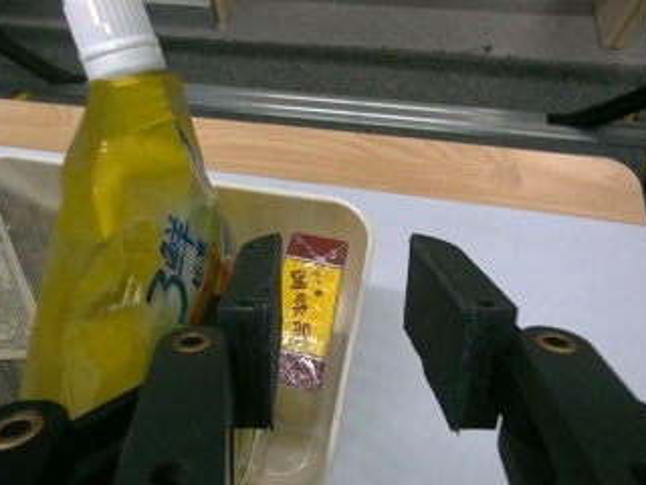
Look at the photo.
Prompt: Do you think the small red-and-yellow packet near 309,304 or the pouch near 128,221 is closer to the camera? Answer in a sentence.
Response: When the small red-and-yellow packet near 309,304 and the pouch near 128,221 are compared by distance to the camera, the closer is the pouch.

Prompt: Do you think the spot at pixel 540,128 or the spot at pixel 568,182 is closer to the camera? Answer in a sentence.
Response: When the spot at pixel 540,128 and the spot at pixel 568,182 are compared by distance to the camera, the closer is the spot at pixel 568,182.

Prompt: Do you think the spot at pixel 435,144 or the spot at pixel 388,304 is closer to the camera? Answer in a sentence.
Response: When the spot at pixel 435,144 and the spot at pixel 388,304 are compared by distance to the camera, the closer is the spot at pixel 388,304.

Prompt: Do you think the spot at pixel 499,65 or the spot at pixel 445,207 is closer to the camera? Answer in a sentence.
Response: When the spot at pixel 499,65 and the spot at pixel 445,207 are compared by distance to the camera, the closer is the spot at pixel 445,207.

Prompt: camera to the spot at pixel 481,57 distance pls
Give it in centimeters. Answer in a sentence.
Response: The distance from the camera to the spot at pixel 481,57 is 125 centimeters.

